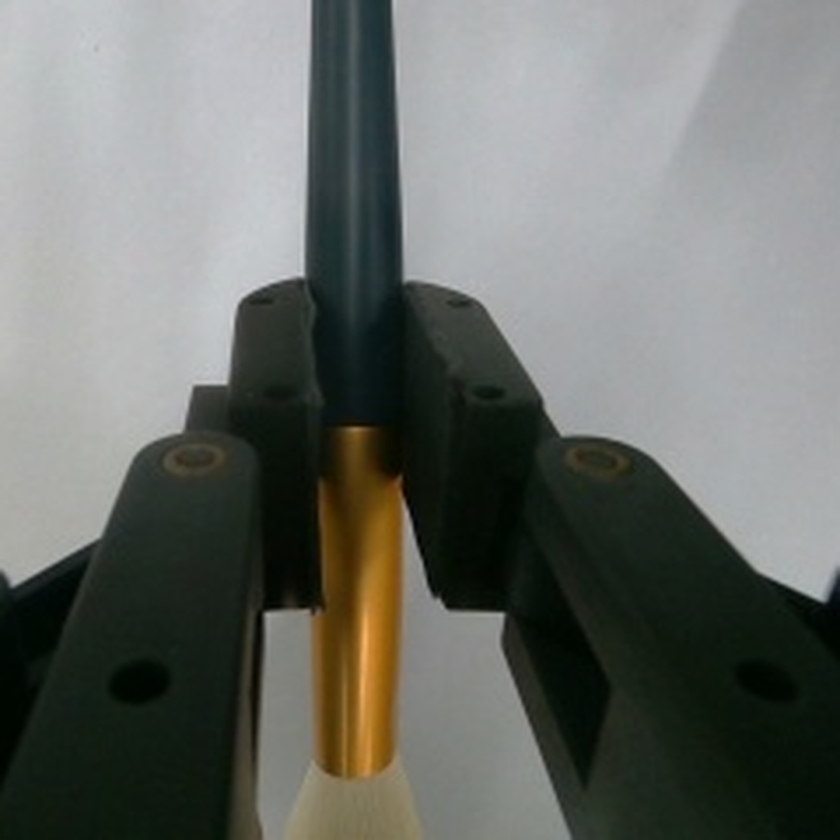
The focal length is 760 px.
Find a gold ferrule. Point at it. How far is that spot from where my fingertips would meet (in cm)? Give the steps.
Where the fingertips would meet: pixel (345, 387), depth ≈ 10.8 cm
Gold ferrule: pixel (355, 624), depth ≈ 10.9 cm
Forward = object depth - fingertip depth = 10.9 - 10.8 = 0.1 cm
Right of the fingertips ≈ 0.2 cm
Down from the fingertips ≈ 3.4 cm
Straight-line distance = √(forward² + right² + down²) = √(0.1² + 0.2² + 3.4²) = 3.4 cm
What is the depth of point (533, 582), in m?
0.082
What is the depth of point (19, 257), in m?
0.176
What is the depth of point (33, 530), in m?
0.180
